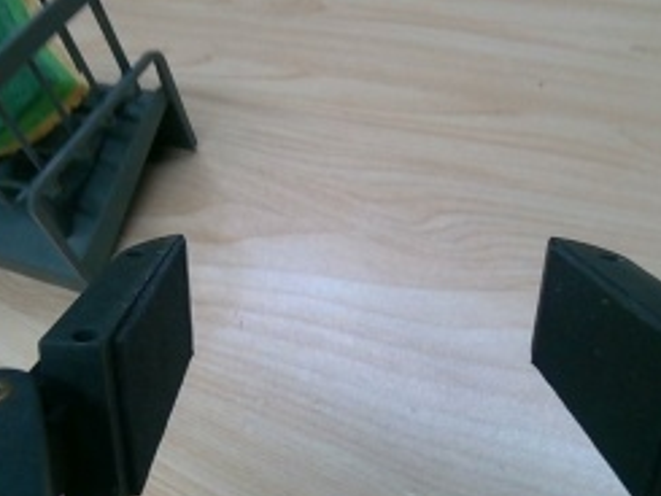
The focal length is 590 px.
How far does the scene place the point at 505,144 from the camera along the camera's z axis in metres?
0.270

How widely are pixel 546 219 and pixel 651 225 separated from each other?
3.9 cm

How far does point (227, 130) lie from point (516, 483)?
0.211 meters

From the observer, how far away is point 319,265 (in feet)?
0.798

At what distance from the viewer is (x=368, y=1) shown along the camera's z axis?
1.174ft

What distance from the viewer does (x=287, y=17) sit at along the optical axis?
360mm

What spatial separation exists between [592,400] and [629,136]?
211 millimetres

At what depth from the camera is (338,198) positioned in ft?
0.864

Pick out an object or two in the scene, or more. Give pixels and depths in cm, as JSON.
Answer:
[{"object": "basket", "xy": [49, 136], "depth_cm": 22.8}]

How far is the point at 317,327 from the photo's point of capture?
0.226 meters

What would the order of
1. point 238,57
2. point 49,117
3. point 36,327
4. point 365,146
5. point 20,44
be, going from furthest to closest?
point 238,57
point 365,146
point 36,327
point 49,117
point 20,44

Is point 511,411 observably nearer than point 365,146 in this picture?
Yes

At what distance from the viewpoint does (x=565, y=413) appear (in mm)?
195

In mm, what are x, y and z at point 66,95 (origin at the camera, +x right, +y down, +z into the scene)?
(-101, -58, 220)

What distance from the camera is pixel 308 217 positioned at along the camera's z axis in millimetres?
259

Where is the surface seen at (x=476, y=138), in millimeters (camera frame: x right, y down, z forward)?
(67, -51, 275)

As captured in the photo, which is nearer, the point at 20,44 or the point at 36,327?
the point at 20,44

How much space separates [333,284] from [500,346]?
6.8 cm
